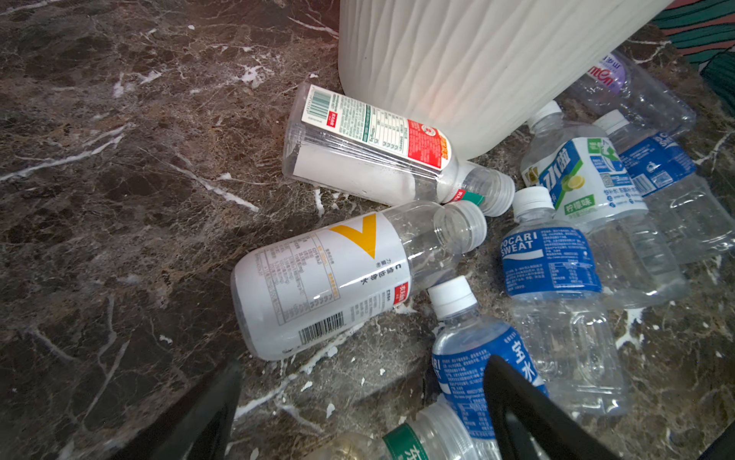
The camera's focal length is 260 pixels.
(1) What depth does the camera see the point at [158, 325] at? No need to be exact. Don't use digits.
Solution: nineteen centimetres
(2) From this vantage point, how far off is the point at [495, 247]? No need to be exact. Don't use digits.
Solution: twenty-six centimetres
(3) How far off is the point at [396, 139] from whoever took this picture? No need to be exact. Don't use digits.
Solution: nineteen centimetres
